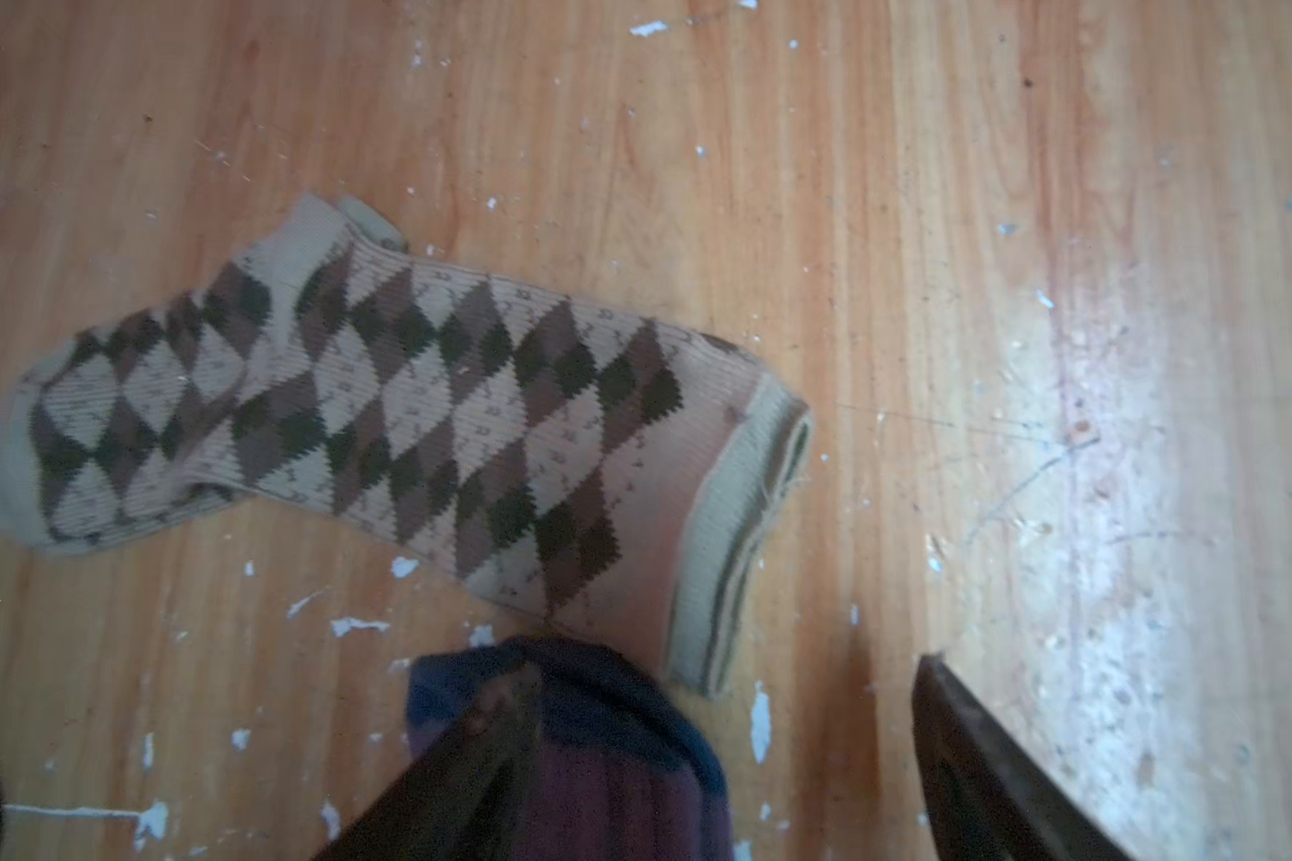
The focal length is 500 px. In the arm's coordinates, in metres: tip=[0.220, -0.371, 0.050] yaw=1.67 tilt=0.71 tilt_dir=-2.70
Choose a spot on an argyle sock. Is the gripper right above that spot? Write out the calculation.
Argyle sock: at (570, 446)
Where the gripper would land: (751, 639)
Offset right in the image ≈ -0.049 m
Offset up in the image ≈ 0.047 m
Image right, in the arm's axes = (cos(yaw), sin(yaw)) = (cos(1.67), sin(1.67)) = (-0.099, 0.995)
Image up, in the arm's axes = (-sin(yaw), cos(yaw)) = (-0.995, -0.099)
Move = offset right × image right + offset up × image up = -0.049 × (-0.099, 0.995) + 0.047 × (-0.995, -0.099) = (-0.042, -0.053) m
Target = tip + move = (0.220, -0.371) + (-0.042, -0.053) = (0.178, -0.424) m
Distance to move = √((-0.042)² + (-0.053)²) = 0.068 m
Lined up (within 0.02 m)? 0.068 ≥ 0.02, so no
